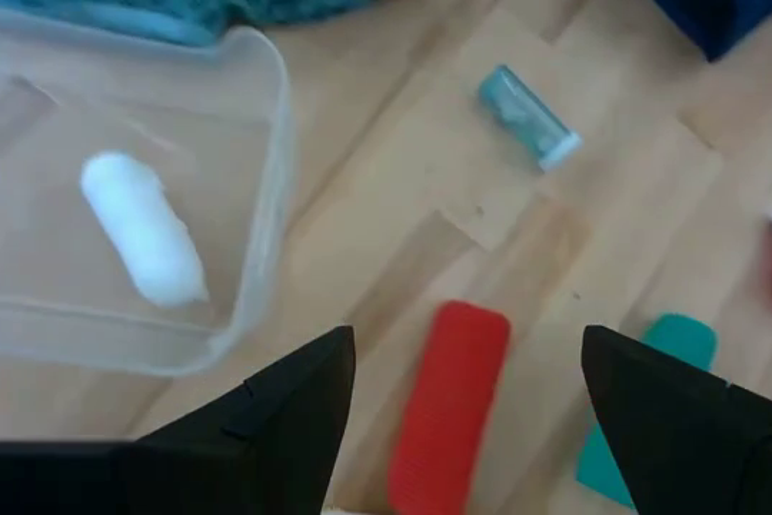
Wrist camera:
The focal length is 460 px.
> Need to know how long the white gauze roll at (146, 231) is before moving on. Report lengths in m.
0.082 meters.
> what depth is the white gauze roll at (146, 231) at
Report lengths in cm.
21.8 centimeters.
